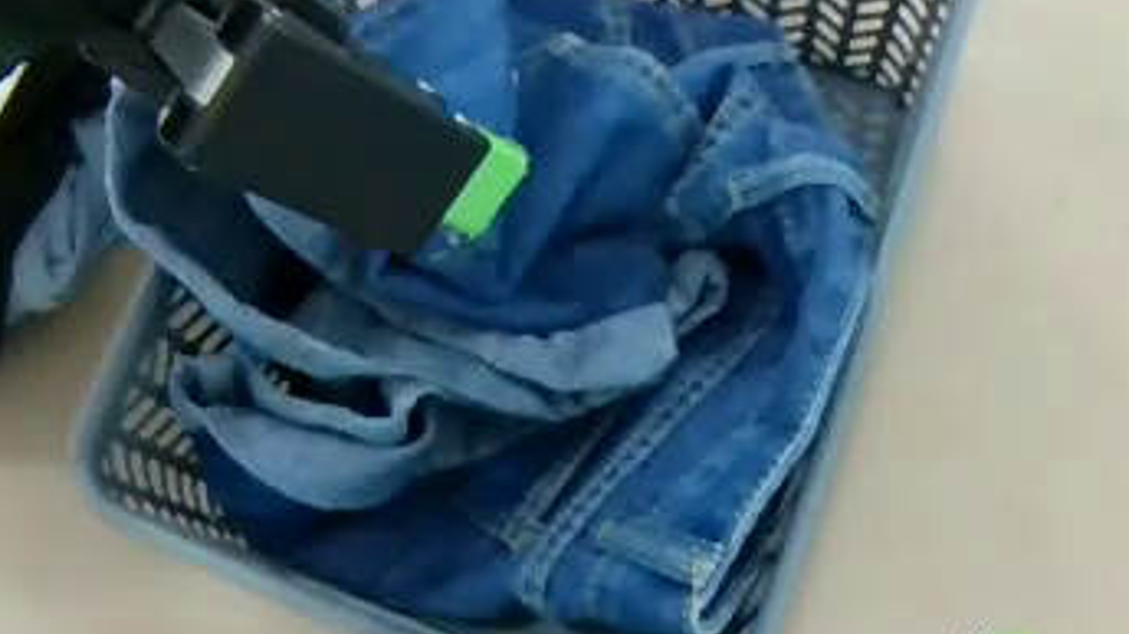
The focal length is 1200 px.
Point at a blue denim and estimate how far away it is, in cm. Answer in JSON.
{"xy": [543, 418], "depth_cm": 41.2}
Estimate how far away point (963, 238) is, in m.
0.49
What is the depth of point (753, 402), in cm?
37.9
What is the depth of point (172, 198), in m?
0.35
